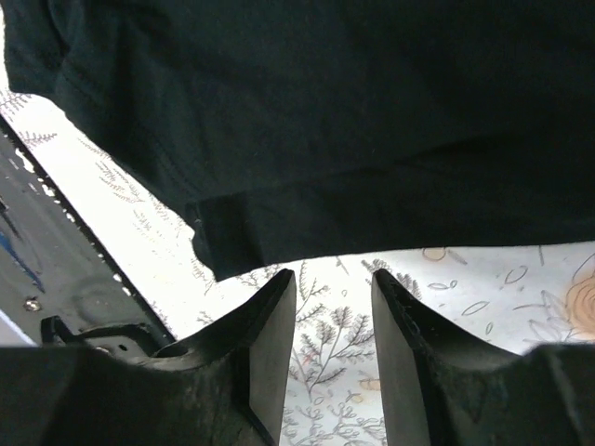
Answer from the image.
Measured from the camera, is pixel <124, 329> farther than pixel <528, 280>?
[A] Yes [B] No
A
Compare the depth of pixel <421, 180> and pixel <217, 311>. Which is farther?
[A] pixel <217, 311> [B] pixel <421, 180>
A
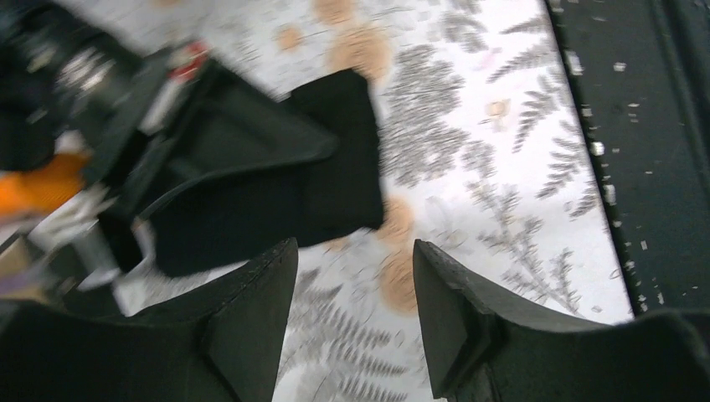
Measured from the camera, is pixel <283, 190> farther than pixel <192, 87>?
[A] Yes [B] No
A
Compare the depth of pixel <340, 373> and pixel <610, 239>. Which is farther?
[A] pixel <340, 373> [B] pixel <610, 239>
A
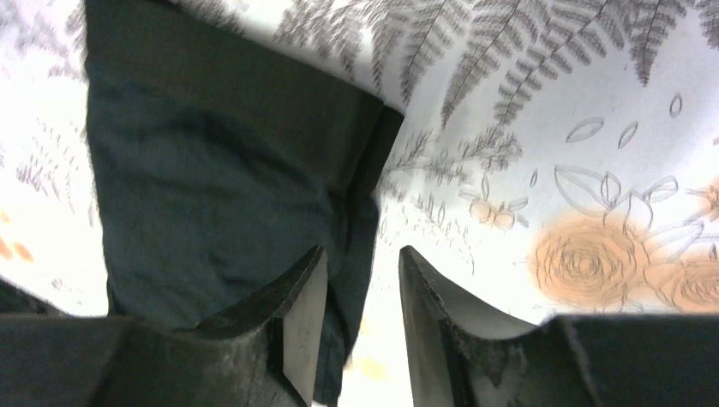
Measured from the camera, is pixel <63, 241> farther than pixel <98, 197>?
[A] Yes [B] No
A
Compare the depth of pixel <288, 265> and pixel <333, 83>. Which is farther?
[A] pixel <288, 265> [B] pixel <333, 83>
A
